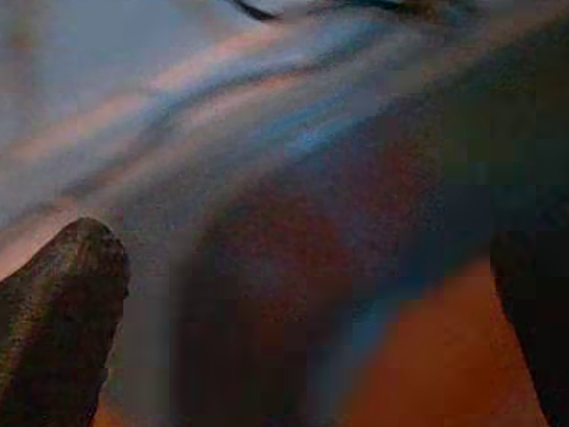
how far away is pixel (205, 168) from pixel (27, 58)
[cm]

roughly 14.0 cm

Camera-to-pixel (360, 93) range in cm?

roughly 36.2 cm

How far away from the viewer does pixel (318, 148) sit in cm?

roughly 34.7 cm

camera to pixel (533, 0) distance pls
[cm]

roughly 36.4 cm

How far does pixel (380, 257) lie from the point of view of this shot in cm?

roughly 38.0 cm

Does the gap between the lens and pixel (27, 58) exceed 50 cm?

nope

